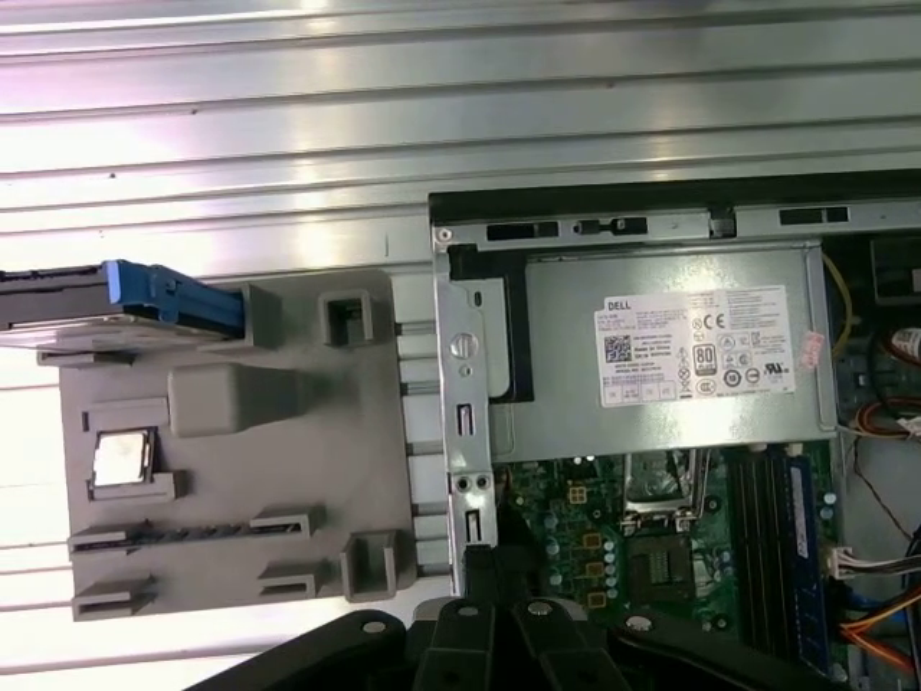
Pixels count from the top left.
the square chip at pixel (659, 565) width (real) (cm) = 4.0
the square chip at pixel (659, 565) range from camera (cm) = 35.8
